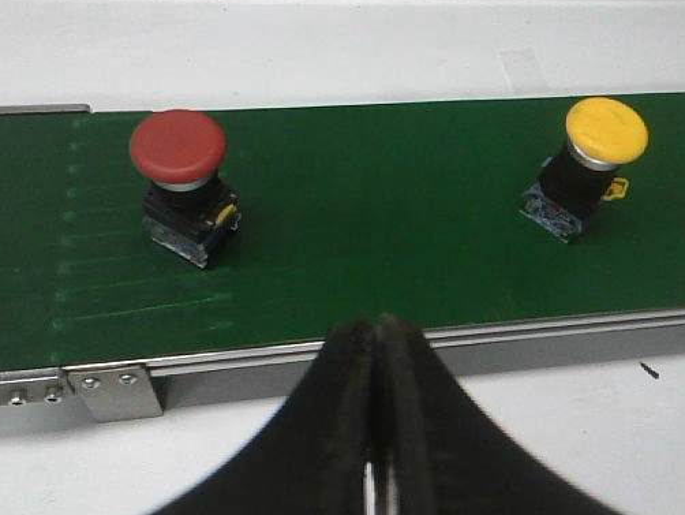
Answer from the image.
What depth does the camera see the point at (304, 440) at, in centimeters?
7.7 cm
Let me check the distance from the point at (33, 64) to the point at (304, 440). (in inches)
18.9 in
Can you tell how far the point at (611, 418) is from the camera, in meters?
0.386 m
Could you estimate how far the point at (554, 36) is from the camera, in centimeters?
54.4 cm
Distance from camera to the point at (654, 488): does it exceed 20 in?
no
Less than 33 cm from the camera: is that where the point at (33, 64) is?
no
